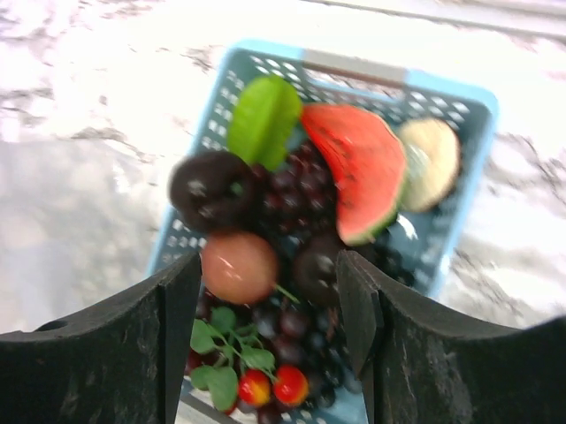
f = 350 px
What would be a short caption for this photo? Gripper above a basket of assorted fruit
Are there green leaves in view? Yes, there are
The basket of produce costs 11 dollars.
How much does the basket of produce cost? 11 dollars
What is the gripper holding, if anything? Nothing
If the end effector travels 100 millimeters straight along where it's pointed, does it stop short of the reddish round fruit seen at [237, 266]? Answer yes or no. no
